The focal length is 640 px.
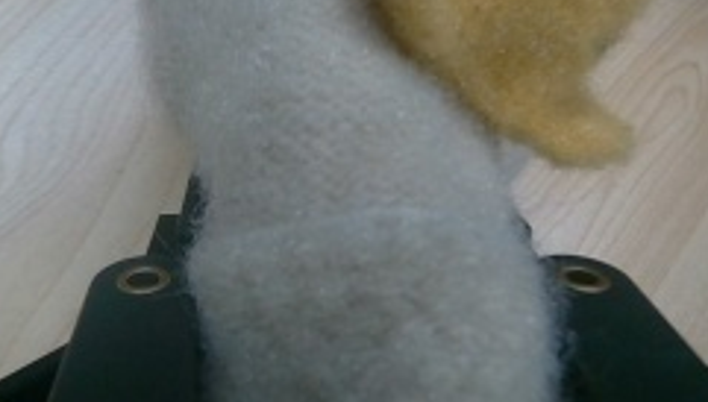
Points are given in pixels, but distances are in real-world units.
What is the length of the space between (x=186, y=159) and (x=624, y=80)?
174 millimetres

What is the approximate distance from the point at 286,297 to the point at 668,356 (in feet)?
0.136

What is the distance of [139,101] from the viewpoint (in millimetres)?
207

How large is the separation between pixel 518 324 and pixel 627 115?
21.4cm

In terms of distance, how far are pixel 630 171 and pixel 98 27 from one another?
0.202 metres

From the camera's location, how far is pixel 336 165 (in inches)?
3.11

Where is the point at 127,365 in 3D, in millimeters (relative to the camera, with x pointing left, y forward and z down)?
(24, 65, 17)

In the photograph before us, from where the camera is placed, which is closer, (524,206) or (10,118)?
(10,118)

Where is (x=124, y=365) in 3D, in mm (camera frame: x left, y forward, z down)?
(24, 65, 17)

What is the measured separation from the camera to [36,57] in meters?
0.201

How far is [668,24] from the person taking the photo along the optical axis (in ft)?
0.906

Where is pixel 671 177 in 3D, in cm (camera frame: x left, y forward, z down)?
(-12.1, 25.9, -0.9)

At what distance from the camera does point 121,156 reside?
202 millimetres

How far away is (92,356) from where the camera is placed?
0.216 feet

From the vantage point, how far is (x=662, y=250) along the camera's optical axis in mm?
251

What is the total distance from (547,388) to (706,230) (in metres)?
0.222

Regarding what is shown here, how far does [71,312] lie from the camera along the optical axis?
0.187m

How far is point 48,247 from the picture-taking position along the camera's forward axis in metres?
0.189

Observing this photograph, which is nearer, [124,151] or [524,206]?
[124,151]

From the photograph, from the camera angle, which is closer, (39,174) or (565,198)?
(39,174)

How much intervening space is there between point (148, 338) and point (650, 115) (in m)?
0.243
